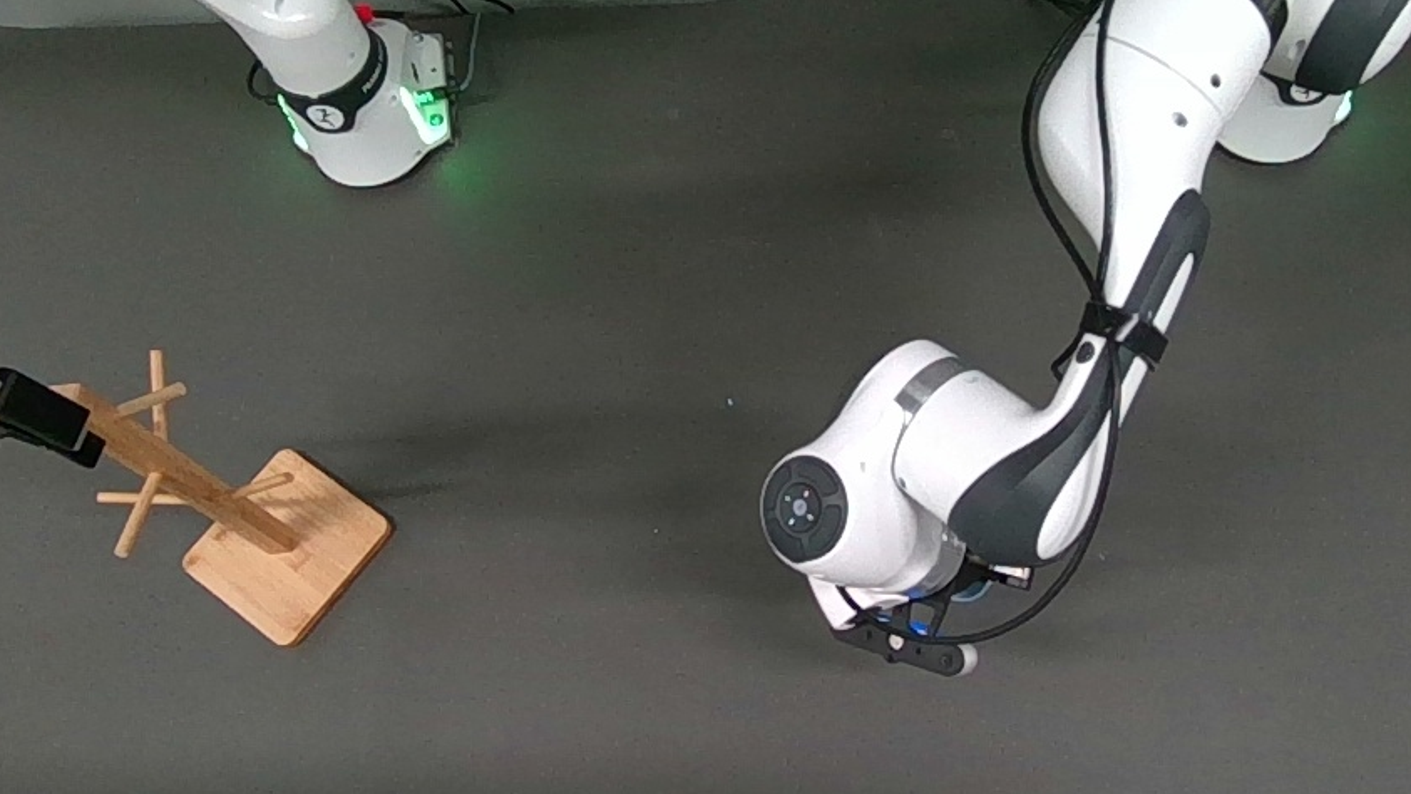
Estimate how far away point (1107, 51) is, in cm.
65.2
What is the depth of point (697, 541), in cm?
110.2
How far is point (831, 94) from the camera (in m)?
1.271
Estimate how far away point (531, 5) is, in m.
1.346
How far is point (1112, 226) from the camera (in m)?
0.654
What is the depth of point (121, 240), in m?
1.260
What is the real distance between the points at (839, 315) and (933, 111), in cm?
28.2
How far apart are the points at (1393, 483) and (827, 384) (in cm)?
57.5
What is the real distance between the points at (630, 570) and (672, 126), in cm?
53.1
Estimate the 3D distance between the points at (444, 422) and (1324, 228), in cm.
97.6
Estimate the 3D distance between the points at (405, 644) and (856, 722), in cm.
44.7
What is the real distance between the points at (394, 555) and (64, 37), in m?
0.854
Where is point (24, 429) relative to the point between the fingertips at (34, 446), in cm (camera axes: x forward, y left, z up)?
-8.5, -5.3, 0.6
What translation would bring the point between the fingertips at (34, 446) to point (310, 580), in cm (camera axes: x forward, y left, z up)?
36.0, -2.5, -11.8
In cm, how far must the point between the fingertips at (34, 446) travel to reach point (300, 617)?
38.2
